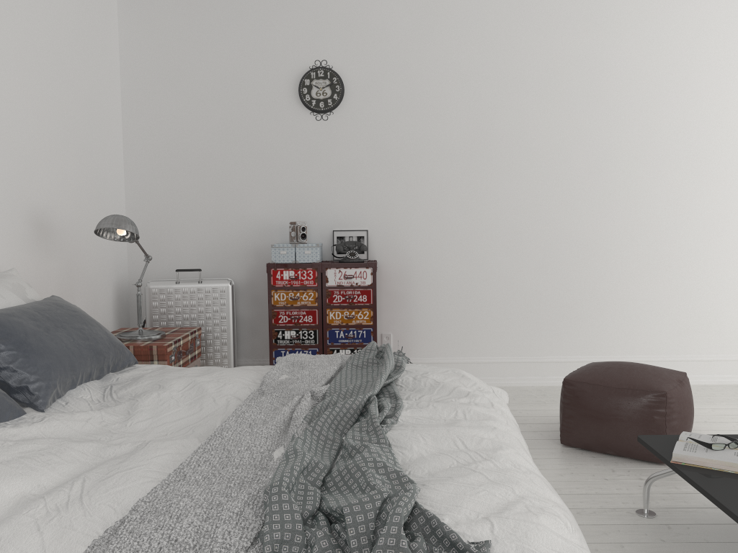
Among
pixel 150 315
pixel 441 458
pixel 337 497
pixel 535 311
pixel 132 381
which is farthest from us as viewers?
pixel 535 311

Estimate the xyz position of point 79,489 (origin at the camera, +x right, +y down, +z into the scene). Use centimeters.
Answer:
(-69, 51, 152)

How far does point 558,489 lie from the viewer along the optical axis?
2.82 m

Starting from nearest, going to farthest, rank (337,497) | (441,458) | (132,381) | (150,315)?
1. (337,497)
2. (441,458)
3. (132,381)
4. (150,315)

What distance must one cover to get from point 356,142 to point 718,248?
2714 millimetres

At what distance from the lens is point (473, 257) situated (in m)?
4.63

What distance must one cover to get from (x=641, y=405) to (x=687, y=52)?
2.77 meters

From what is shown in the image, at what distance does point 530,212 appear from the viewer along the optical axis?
4.60 metres

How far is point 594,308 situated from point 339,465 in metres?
3.49

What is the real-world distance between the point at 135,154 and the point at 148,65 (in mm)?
637

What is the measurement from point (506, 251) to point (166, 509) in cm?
364

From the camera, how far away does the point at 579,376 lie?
10.9 feet

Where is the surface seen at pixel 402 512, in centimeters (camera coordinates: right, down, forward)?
(6, 44, 119)

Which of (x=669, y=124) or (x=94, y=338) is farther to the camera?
(x=669, y=124)

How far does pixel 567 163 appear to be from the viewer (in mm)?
4569

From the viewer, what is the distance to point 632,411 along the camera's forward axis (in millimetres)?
3098

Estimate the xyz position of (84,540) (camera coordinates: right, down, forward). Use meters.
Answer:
(-0.58, 0.54, 1.30)

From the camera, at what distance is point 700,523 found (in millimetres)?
2471

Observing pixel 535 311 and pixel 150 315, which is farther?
pixel 535 311

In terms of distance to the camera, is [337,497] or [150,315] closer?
[337,497]

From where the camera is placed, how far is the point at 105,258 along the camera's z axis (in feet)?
14.1

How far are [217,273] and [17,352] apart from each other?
2.46 metres

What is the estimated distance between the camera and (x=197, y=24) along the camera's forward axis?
455 cm
